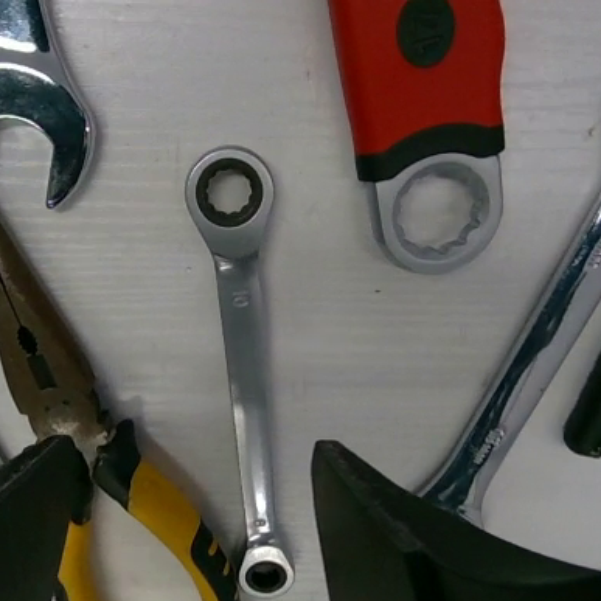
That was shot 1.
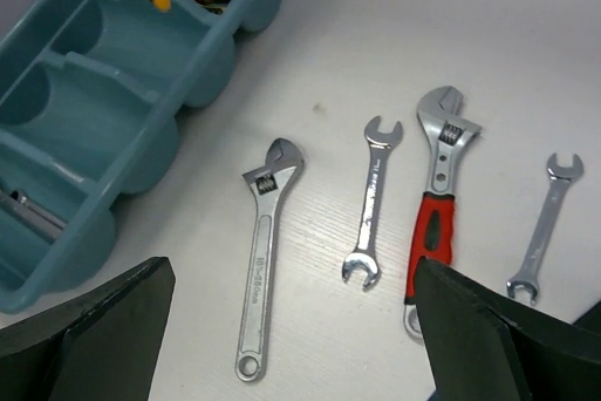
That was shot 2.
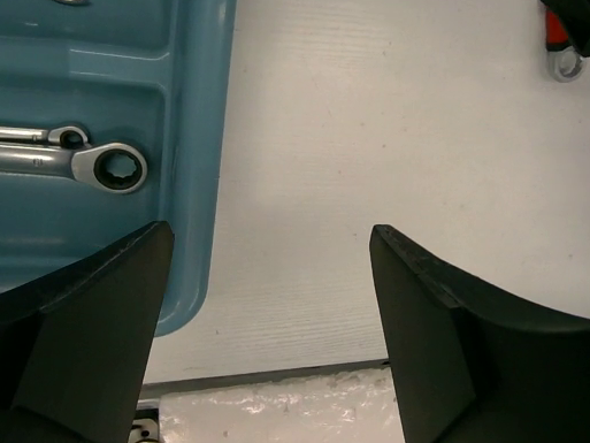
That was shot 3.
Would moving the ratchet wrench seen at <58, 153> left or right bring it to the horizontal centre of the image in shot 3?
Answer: right
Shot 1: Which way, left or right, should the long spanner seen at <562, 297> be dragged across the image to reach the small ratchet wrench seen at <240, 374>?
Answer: left
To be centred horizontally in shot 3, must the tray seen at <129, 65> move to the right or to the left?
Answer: right
